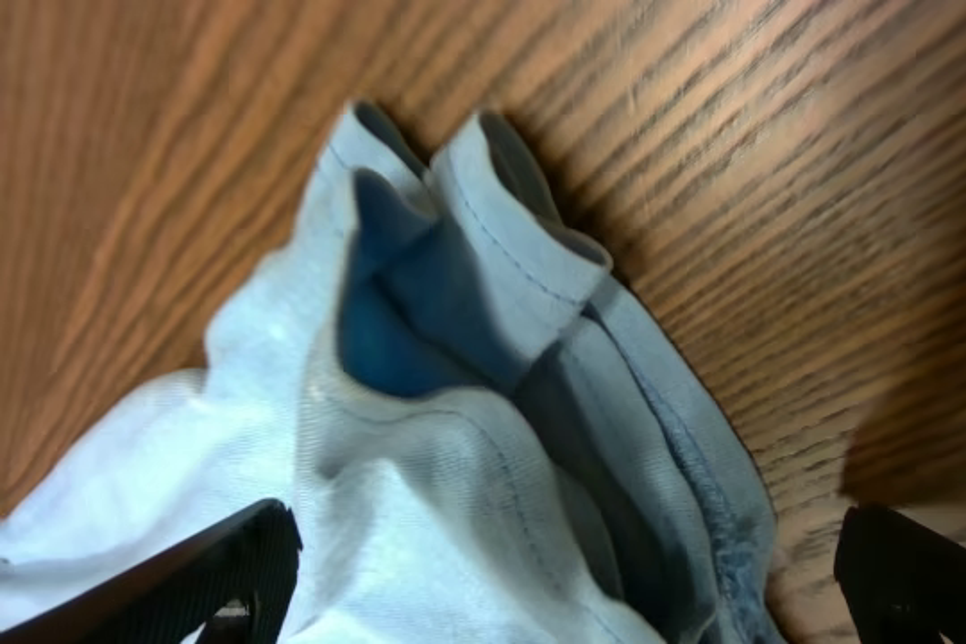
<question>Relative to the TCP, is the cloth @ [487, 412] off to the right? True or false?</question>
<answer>false</answer>
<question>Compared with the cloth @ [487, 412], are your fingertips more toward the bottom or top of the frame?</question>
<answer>bottom</answer>
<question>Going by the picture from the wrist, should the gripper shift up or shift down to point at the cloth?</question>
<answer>up</answer>
